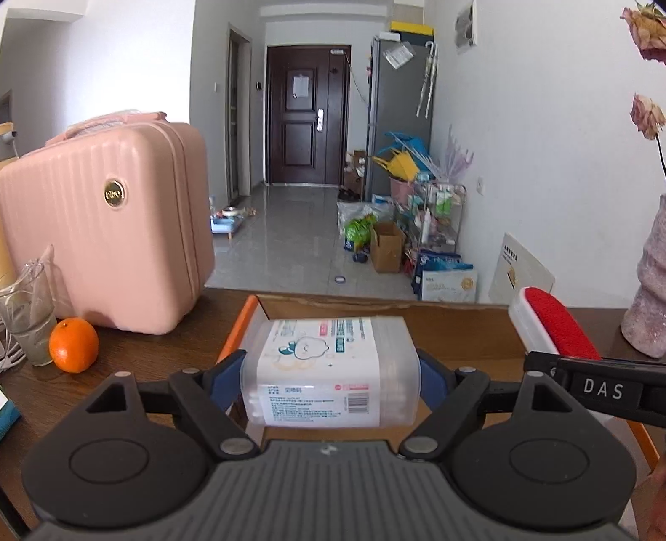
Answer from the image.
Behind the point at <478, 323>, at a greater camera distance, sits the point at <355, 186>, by 3.49 meters.
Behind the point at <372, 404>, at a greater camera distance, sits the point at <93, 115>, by 1.91 meters.
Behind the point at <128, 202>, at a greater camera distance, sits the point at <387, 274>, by 1.91 meters.
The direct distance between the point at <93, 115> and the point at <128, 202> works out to 3.06 meters.
